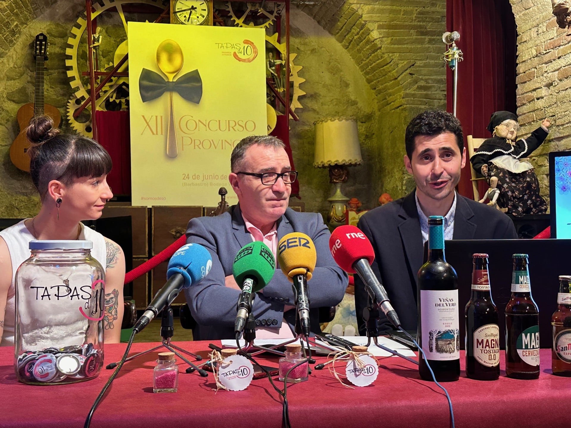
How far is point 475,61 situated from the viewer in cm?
548

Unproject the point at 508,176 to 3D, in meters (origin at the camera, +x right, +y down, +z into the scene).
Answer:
(1.58, -0.26, 4.18)

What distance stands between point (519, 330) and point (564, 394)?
0.48 feet

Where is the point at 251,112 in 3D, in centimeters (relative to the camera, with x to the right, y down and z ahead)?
(-36, -106, 618)

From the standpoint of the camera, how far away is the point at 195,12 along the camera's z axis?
6293 millimetres

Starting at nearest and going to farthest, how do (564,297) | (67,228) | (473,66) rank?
(564,297), (67,228), (473,66)

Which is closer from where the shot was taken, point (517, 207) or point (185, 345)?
point (185, 345)

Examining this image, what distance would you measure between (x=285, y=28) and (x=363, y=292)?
5150 mm

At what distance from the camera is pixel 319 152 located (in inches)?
267

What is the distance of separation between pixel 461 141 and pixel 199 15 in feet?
15.3

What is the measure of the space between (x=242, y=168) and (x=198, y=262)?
46.0 inches

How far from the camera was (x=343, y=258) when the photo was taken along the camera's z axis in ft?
3.95

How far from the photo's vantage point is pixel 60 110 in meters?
6.45

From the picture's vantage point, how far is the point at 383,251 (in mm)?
2193

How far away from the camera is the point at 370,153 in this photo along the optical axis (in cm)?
732

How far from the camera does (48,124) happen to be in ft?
7.00

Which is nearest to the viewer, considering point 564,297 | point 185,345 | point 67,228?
point 564,297

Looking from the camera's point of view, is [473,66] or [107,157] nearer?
[107,157]

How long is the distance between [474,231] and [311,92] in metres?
5.12

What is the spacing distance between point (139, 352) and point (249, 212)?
97 cm

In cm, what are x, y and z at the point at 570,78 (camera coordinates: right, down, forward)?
(200, -95, 415)

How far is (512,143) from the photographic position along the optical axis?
4.32m

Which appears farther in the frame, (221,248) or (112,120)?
(112,120)
